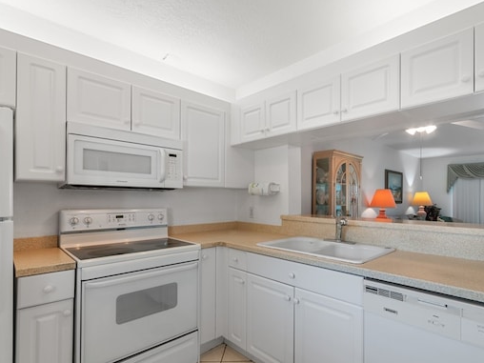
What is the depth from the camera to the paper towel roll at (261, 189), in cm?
267.8
